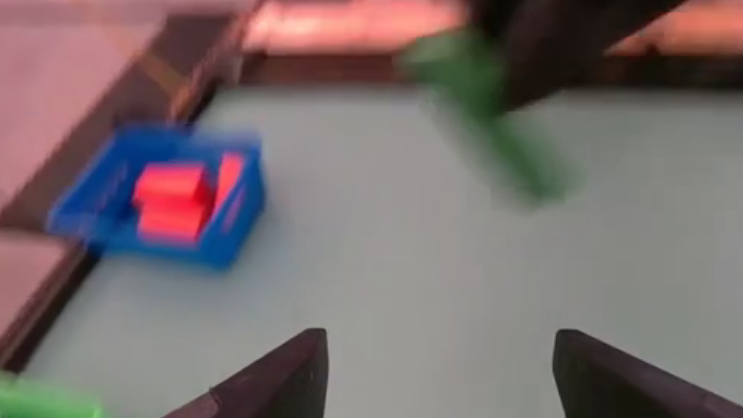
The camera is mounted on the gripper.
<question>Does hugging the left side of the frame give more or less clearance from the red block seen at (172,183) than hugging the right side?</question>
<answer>less</answer>
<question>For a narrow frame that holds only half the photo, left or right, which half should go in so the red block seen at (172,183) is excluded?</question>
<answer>right</answer>
